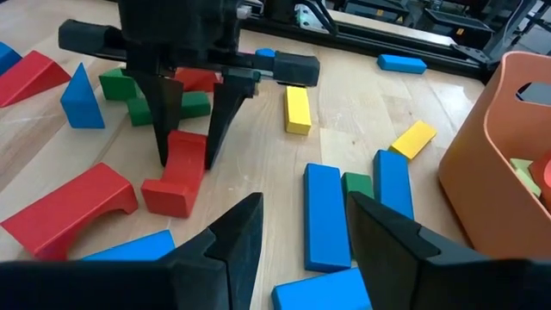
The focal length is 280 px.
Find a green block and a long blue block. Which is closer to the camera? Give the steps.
Green block: at (119, 86), depth: about 26.6 cm
Long blue block: at (328, 258), depth: about 18.9 cm
Compare the depths: 18.9 < 26.6
Closer to the camera: long blue block
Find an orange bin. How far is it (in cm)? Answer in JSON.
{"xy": [504, 133], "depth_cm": 28.4}
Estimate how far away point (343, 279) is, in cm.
18.1
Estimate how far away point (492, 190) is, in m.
0.208
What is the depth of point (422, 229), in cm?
7.3
